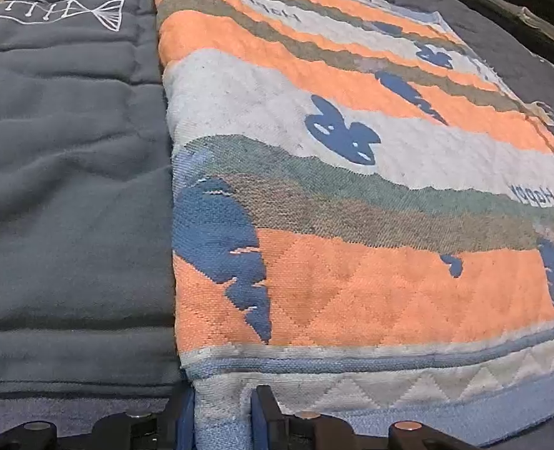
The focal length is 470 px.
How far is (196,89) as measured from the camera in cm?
19.4

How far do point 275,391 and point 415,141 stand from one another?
0.17m

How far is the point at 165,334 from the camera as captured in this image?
0.485 ft

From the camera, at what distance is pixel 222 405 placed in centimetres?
12.6

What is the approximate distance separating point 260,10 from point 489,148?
0.612 ft

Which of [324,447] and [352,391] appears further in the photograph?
[352,391]

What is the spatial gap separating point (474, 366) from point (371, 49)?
0.863ft

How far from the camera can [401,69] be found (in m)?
0.34

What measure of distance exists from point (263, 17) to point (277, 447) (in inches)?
11.23

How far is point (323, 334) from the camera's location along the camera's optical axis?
15.2 cm

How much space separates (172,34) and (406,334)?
187mm

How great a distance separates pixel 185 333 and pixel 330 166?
100 mm

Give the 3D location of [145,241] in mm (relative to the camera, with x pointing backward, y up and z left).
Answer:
(-165, -5, 47)

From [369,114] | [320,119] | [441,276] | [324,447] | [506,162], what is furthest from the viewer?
[506,162]

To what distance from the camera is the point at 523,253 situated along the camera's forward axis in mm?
230

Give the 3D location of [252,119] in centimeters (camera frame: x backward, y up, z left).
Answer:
(-19.1, 4.4, 1.0)

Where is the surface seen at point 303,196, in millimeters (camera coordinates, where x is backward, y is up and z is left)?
(-177, 11, -10)

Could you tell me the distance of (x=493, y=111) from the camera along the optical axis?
361 mm

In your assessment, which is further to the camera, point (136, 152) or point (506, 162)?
point (506, 162)

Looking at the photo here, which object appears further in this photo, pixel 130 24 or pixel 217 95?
pixel 130 24

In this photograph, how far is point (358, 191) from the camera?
0.20 meters

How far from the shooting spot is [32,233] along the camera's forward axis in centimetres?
15.1

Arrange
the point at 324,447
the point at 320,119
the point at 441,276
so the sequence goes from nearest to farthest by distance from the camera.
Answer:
the point at 324,447 < the point at 441,276 < the point at 320,119
